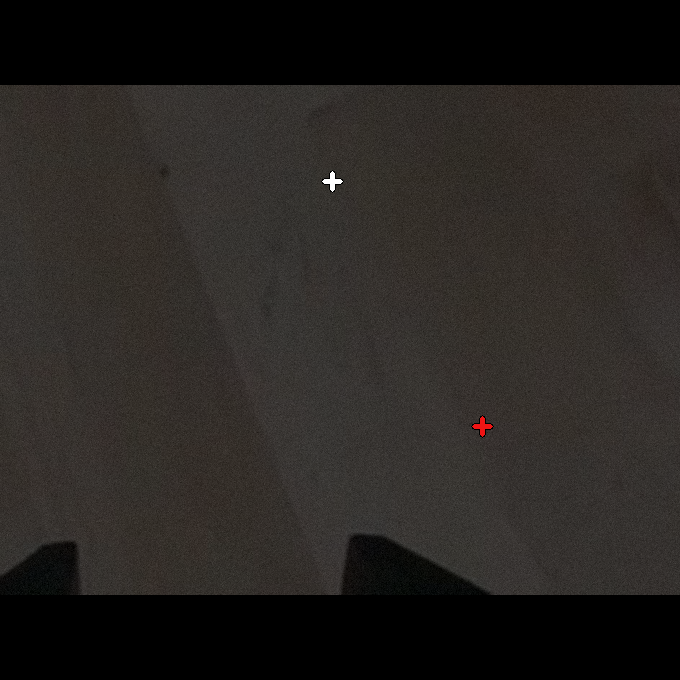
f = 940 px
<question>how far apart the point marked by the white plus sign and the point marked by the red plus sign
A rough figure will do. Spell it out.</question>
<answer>Eighty-eight millimetres</answer>
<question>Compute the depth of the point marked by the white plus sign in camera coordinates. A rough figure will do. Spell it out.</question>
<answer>Two hundred eighty-six millimetres</answer>
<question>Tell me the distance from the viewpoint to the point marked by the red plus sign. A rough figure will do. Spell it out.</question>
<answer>Two hundred forty-four millimetres</answer>
